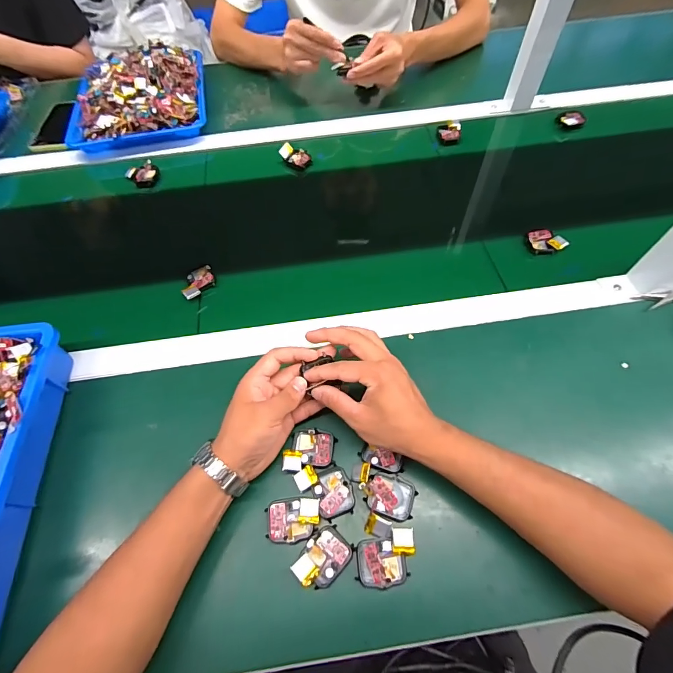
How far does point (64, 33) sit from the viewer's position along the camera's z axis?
0.825 m

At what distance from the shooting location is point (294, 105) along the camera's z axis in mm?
767

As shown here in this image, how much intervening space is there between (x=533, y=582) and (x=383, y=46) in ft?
2.654

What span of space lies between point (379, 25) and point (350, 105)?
0.266 metres

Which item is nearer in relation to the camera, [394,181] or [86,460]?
[86,460]

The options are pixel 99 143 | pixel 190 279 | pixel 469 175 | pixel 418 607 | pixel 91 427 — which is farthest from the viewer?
pixel 469 175

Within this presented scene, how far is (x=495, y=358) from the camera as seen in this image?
0.447 meters

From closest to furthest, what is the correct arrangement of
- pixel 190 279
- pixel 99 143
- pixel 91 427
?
pixel 91 427, pixel 190 279, pixel 99 143

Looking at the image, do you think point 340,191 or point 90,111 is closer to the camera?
point 90,111

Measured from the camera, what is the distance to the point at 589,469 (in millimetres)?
381

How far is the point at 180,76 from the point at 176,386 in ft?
2.025

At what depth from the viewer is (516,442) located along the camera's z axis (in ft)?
1.309

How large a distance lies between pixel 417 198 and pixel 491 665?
101.0cm

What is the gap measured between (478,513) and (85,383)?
454mm

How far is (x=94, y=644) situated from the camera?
266mm

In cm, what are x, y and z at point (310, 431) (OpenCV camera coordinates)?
(-2.8, 10.1, 39.5)

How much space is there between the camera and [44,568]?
1.179 feet

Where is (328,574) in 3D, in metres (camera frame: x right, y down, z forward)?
(-0.007, 0.214, 0.334)

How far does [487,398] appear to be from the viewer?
1.403ft

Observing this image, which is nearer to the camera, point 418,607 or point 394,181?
point 418,607

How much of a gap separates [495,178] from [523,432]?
0.621 m

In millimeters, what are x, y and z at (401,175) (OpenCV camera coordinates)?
(184, -453, 1046)

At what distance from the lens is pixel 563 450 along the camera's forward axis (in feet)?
1.282
